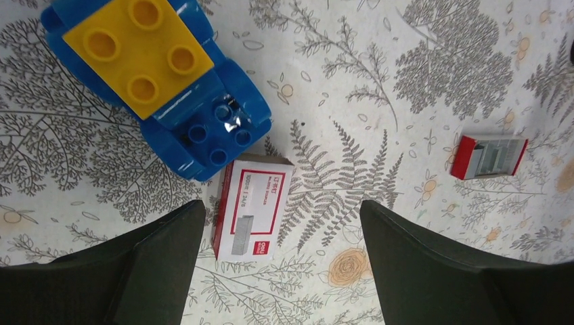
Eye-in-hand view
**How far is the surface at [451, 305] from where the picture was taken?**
Roughly 0.069 metres.

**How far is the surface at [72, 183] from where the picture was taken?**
Roughly 0.149 metres.

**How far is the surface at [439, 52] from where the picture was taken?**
Roughly 0.202 metres.

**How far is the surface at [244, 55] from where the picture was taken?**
Roughly 0.157 metres.

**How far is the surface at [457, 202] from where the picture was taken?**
Roughly 0.270 metres.

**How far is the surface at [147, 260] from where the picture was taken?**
Roughly 0.088 metres.

